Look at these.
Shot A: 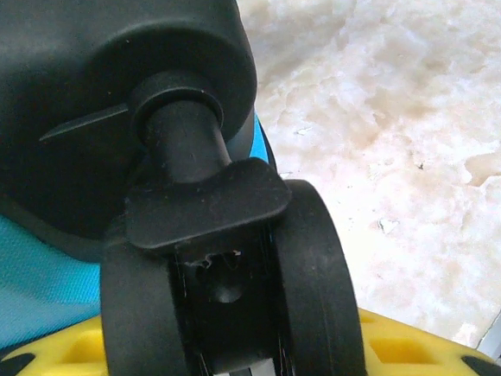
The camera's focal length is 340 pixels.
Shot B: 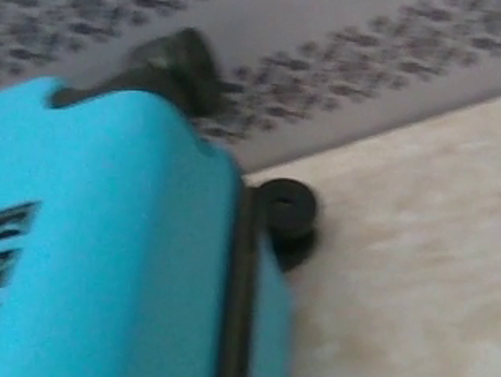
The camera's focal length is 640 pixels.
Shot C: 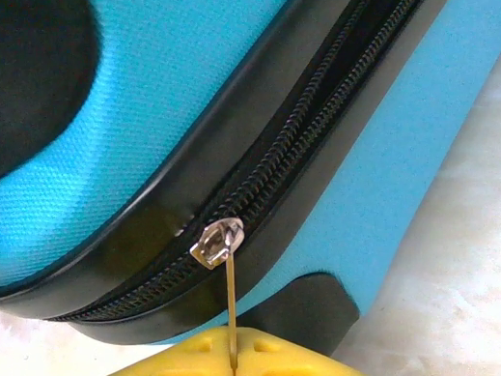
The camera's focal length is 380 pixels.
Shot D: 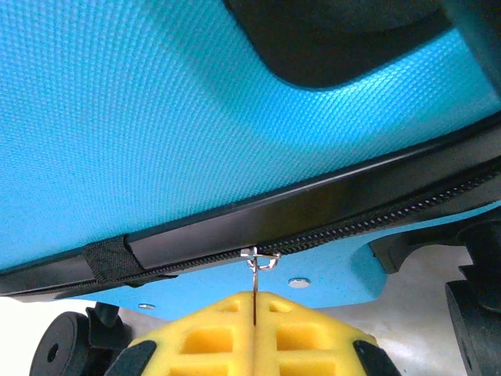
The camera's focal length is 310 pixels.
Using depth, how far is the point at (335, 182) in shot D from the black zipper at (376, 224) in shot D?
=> ~0.7 in
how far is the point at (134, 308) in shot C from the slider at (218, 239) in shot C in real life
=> ~1.1 in
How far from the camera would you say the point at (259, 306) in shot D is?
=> ~3.1 in
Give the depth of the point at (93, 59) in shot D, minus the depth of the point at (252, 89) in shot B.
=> -19.4 in
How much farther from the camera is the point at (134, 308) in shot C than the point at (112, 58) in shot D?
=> 1.0 in
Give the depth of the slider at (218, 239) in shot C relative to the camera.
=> ~3.2 in
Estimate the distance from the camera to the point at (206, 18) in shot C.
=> ~2.9 in
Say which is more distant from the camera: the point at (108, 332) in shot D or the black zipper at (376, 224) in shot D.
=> the point at (108, 332) in shot D
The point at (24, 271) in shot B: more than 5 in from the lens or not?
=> yes
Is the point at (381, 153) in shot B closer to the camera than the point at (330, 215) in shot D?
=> no
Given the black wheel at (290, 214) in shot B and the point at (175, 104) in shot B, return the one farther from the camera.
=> the black wheel at (290, 214) in shot B
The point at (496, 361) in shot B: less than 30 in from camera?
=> yes
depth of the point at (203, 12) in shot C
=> ~2.9 in
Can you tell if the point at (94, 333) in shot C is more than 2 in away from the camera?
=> yes
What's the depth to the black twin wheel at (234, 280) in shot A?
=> ~2.6 in
